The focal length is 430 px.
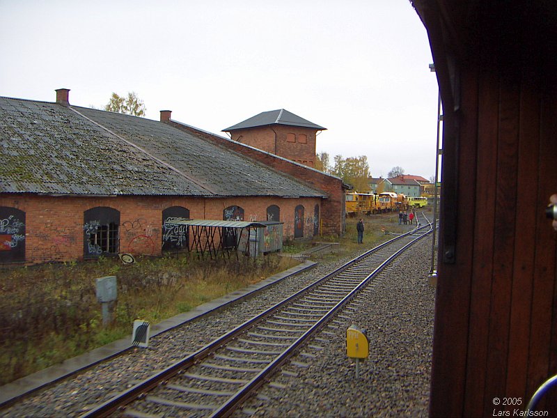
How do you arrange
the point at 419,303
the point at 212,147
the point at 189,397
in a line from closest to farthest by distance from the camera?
the point at 189,397, the point at 419,303, the point at 212,147

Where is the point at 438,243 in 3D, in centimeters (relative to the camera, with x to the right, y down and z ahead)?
(126, 27, 342)

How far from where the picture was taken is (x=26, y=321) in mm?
7801

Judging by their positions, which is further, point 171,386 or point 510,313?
point 171,386

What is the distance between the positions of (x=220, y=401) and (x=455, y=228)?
3.95 m

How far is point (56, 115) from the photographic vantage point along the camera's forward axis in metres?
22.0

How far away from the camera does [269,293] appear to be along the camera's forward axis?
12.4 meters

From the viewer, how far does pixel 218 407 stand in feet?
17.6

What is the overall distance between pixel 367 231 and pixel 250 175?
11.9 meters

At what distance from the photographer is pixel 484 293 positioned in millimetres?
3246

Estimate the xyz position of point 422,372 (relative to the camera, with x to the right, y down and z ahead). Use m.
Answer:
(2.15, 2.43, 6.46)

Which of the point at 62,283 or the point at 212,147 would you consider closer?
the point at 62,283

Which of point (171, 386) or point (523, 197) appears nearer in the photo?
point (523, 197)

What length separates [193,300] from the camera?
438 inches

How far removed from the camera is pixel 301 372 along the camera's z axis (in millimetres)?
6613

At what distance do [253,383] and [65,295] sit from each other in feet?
21.7

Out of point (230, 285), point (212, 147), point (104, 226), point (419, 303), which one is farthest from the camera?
point (212, 147)

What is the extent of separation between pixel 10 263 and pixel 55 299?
5812 mm

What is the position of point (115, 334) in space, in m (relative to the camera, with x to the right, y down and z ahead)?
(-3.11, 2.39, 8.30)

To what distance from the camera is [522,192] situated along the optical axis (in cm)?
317

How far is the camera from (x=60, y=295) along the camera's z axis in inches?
416

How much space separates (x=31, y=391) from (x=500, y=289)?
5900 millimetres

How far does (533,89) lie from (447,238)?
125 centimetres
